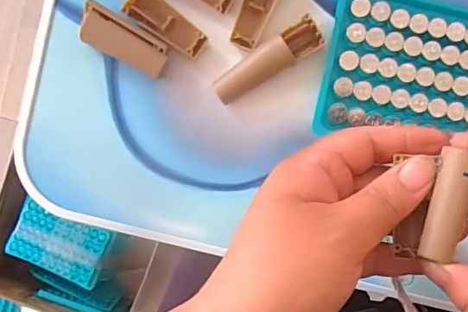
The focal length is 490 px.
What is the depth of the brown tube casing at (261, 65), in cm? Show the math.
Edge pixels: (215, 93), (318, 28)
Real size ~ 7.2 cm
Size in pixels = sqrt((318 - 215)**2 + (93 - 28)**2) = 122 px
Distance = focal length * real size / size in pixels = 490 * 7.2 / 122 = 28.9 cm
